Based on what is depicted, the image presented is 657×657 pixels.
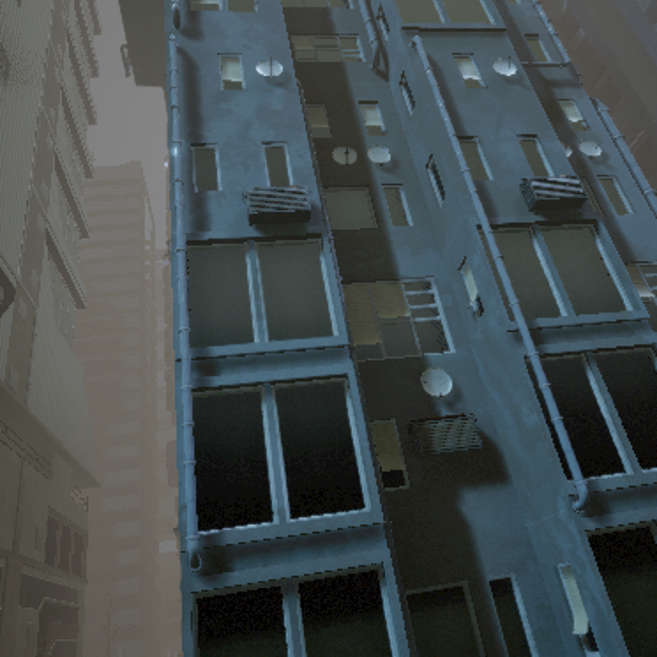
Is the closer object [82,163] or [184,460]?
[184,460]

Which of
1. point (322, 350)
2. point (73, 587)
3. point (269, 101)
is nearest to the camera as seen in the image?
point (322, 350)

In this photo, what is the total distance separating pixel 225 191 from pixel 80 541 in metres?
30.2

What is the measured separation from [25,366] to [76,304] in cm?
1281

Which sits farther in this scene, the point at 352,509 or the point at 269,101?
the point at 269,101

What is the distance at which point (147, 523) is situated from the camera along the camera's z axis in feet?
234

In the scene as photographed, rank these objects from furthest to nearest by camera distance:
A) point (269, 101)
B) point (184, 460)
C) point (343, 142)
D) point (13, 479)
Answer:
1. point (13, 479)
2. point (343, 142)
3. point (269, 101)
4. point (184, 460)

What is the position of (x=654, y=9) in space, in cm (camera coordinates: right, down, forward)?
(1935, -1898, 3327)

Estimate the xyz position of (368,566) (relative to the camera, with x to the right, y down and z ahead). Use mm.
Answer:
(584, 3491, 8474)

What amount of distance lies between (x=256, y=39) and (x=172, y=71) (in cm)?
266

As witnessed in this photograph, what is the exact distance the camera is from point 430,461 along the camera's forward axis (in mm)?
10823

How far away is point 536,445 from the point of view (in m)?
9.91

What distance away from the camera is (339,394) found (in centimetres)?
977

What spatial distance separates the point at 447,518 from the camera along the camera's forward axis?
1036cm

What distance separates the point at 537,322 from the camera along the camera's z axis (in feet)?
35.1

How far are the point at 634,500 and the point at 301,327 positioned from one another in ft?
20.5

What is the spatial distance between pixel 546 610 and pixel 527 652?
75 cm

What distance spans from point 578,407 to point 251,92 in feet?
31.6

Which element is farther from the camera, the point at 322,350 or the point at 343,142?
the point at 343,142

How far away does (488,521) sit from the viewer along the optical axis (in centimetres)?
1043

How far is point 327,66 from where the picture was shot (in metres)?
15.9

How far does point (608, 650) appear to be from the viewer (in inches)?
333

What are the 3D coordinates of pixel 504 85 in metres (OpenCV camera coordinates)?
(4.42, -6.13, 14.09)
